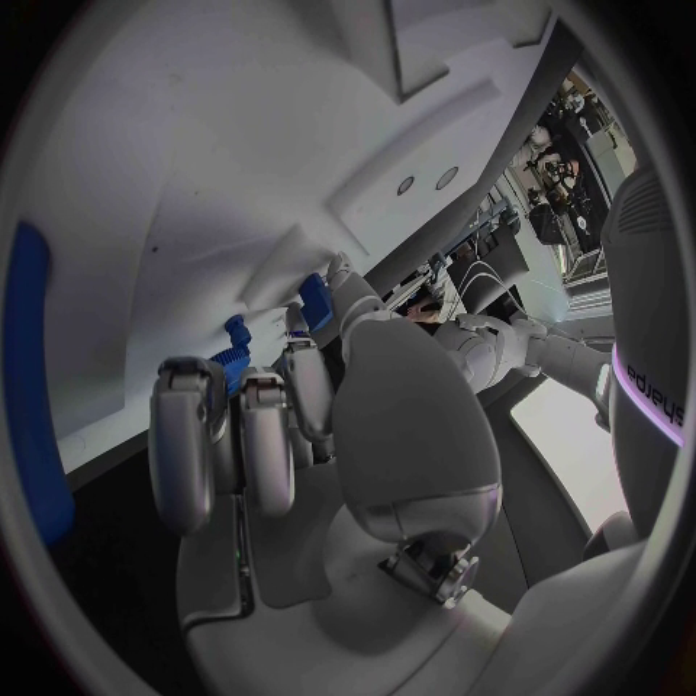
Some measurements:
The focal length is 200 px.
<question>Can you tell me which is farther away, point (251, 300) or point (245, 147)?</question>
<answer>point (251, 300)</answer>
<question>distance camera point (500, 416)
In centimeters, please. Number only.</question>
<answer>189.2</answer>
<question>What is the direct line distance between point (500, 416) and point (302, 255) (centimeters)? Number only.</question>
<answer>276.8</answer>
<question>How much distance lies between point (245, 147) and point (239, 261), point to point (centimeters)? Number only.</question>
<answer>4.6</answer>
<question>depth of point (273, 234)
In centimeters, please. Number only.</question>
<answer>8.2</answer>
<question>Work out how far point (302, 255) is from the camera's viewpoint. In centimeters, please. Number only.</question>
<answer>10.0</answer>
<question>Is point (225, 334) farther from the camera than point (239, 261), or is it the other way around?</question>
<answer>point (225, 334)</answer>
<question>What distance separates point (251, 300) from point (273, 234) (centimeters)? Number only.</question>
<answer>3.6</answer>
